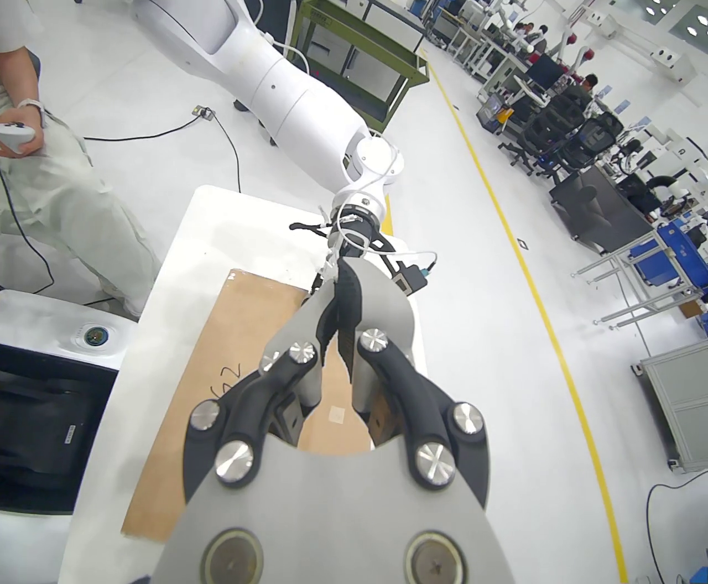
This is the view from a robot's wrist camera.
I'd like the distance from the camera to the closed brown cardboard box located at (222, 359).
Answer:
About 319 mm.
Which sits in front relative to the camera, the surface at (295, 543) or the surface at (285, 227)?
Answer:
The surface at (295, 543).
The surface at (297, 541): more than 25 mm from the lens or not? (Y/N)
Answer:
Y.
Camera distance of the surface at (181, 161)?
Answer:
About 1351 mm.
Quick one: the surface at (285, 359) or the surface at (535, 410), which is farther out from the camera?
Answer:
The surface at (535, 410).
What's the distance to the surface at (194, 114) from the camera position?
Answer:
About 1541 mm.
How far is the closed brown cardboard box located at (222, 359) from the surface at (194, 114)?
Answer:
About 1799 mm.
